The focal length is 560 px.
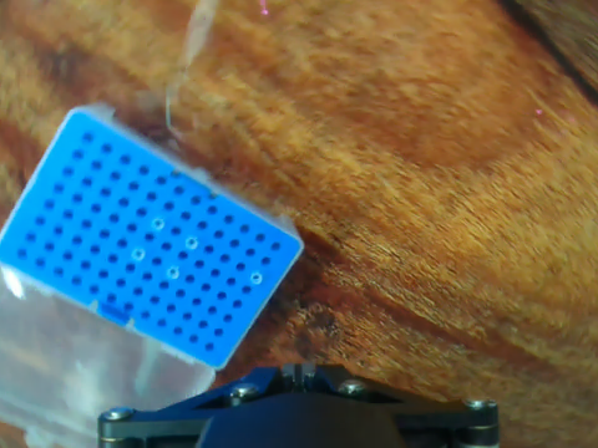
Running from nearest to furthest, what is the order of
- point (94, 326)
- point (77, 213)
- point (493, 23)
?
point (77, 213) → point (493, 23) → point (94, 326)

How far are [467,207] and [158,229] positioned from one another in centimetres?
16.8

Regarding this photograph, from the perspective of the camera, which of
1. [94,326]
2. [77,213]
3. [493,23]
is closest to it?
[77,213]

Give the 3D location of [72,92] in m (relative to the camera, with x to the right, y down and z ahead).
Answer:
(-0.110, -0.064, 0.276)

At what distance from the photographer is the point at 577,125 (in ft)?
1.004

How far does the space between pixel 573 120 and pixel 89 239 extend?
0.848 feet

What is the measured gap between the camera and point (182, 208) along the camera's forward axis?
0.265 m

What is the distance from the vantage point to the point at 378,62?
285mm

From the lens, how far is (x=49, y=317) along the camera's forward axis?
1.004 feet

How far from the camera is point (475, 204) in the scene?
0.315 metres

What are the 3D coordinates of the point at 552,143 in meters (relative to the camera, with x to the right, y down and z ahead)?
(0.139, -0.044, 0.308)

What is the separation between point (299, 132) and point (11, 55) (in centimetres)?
14.1

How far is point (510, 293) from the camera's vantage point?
0.334 metres

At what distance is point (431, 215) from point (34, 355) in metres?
0.232

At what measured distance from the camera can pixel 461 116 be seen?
29.8cm

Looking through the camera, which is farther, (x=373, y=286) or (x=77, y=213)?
(x=373, y=286)

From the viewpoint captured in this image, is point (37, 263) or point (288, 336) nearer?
point (37, 263)

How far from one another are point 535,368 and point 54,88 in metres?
0.318

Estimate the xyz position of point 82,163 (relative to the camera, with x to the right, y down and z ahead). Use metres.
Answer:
(-0.096, -0.027, 0.254)

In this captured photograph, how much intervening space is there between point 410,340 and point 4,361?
22.9cm

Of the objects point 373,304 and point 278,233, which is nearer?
point 278,233

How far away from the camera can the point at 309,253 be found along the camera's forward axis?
0.315 m

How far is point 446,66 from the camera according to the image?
0.288 meters
